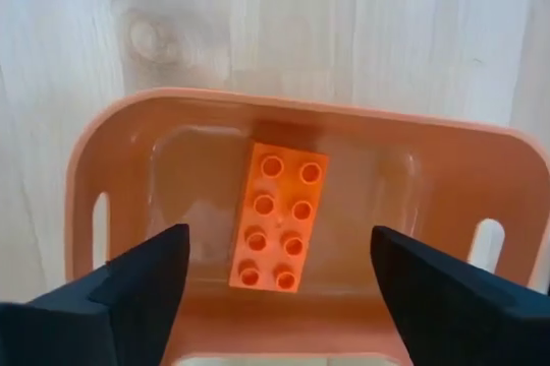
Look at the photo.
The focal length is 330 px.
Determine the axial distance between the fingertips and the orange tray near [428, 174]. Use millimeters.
I'd say 61 mm.
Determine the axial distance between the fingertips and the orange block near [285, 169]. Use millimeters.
I'd say 28 mm.
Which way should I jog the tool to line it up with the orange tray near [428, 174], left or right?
That's right.
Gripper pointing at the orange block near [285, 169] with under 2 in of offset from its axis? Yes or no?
yes
